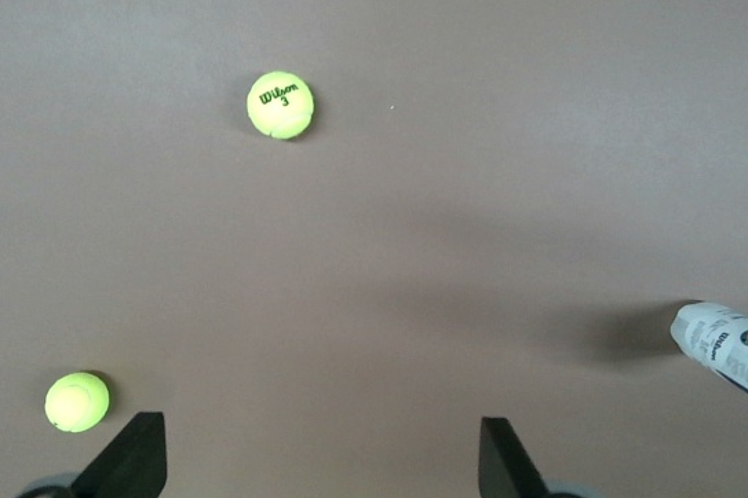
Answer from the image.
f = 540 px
Please estimate how far the tennis ball at [280, 98] lies ahead of the gripper tips along its pointing axis.
[A] 387 mm
[B] 780 mm
[C] 192 mm

A

how much up/down does the arm need to go, in the gripper's own frame, to face the tennis ball at [280, 98] straight on
[A] 176 mm up
[B] 176 mm down

A

To center the gripper on the tennis ball at [280, 98], go left or right?
[A] right
[B] left

B

